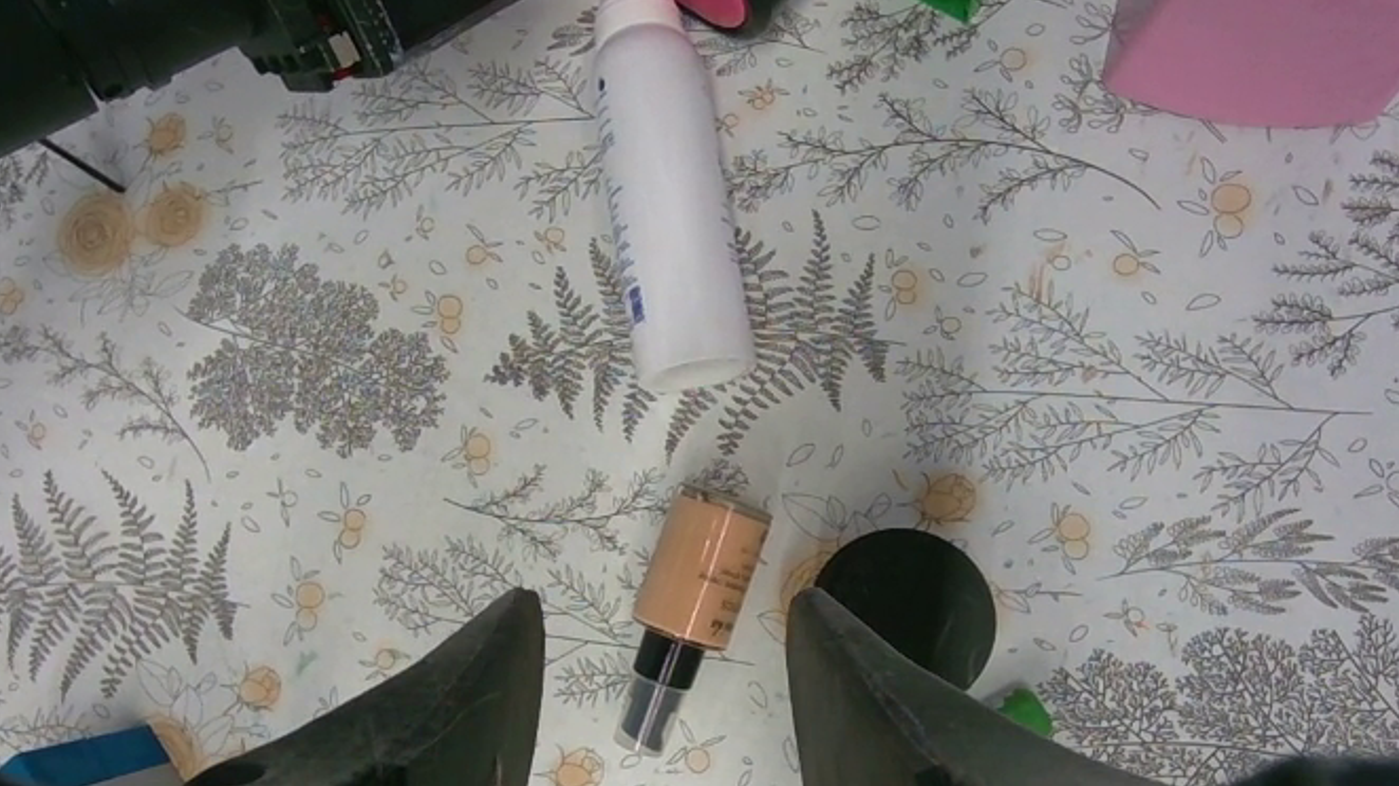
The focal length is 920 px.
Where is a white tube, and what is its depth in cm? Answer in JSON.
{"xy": [681, 284], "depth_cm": 31.9}
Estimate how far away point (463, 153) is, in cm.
38.2
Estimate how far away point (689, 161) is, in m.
0.327
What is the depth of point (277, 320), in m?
0.392
